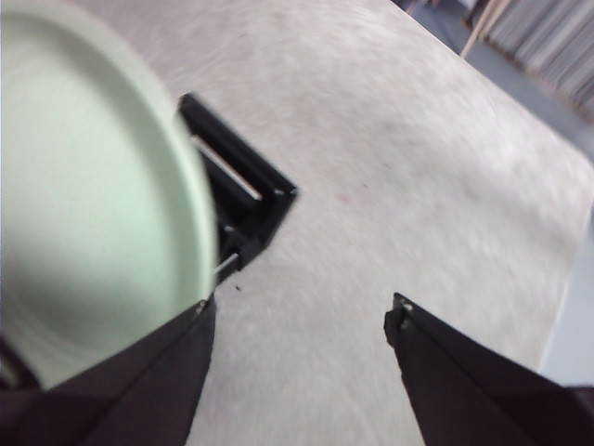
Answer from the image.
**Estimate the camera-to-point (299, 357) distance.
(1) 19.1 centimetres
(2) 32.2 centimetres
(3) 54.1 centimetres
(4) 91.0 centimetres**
(2) 32.2 centimetres

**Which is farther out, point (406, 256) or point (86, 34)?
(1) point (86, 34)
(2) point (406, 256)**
(2) point (406, 256)

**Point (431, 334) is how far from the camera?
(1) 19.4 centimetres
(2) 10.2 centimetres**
(2) 10.2 centimetres

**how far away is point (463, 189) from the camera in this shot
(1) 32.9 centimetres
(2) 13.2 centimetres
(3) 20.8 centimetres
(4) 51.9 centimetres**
(4) 51.9 centimetres

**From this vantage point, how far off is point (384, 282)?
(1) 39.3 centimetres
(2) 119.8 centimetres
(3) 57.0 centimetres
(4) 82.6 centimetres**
(1) 39.3 centimetres

